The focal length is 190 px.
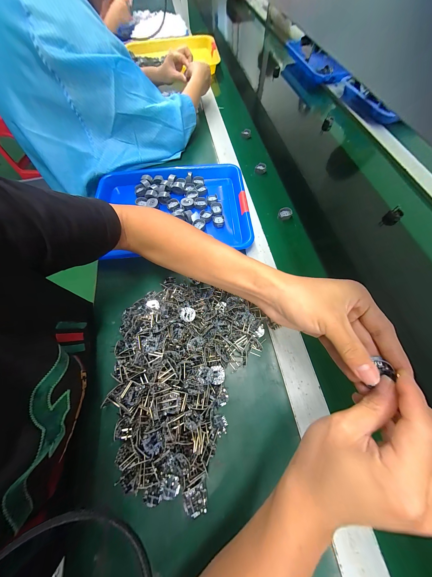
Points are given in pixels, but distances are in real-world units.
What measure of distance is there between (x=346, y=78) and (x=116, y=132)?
74.3 centimetres

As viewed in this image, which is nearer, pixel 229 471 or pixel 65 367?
pixel 65 367

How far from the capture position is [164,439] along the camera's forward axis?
23.1cm

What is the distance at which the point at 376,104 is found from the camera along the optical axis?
1.765 ft

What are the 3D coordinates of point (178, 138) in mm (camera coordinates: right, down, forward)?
(-98, -392, 486)

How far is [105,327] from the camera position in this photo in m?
0.316

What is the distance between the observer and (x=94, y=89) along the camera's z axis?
38.7 centimetres

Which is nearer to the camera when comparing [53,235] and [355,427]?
[355,427]

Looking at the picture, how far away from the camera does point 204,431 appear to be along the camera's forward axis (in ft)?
0.782

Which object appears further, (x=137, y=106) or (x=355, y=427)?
(x=137, y=106)

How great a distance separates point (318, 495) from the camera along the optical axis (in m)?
0.141

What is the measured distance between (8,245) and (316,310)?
0.274 metres

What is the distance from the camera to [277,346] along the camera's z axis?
0.298m

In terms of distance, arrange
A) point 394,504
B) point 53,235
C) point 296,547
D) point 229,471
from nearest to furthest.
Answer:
point 394,504 → point 296,547 → point 53,235 → point 229,471

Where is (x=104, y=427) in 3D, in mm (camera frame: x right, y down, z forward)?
(-152, 189, 255)

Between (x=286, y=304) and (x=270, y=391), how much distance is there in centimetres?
15.6

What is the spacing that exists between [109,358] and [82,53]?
1.837 feet

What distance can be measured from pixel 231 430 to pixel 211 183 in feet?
1.646

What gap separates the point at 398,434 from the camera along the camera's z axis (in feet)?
0.414

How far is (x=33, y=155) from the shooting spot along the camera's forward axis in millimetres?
472

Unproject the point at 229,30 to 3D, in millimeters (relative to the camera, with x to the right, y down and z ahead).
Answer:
(113, -2158, 1564)

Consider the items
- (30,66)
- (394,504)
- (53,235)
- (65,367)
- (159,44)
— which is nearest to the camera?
(394,504)

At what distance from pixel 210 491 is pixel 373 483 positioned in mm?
193
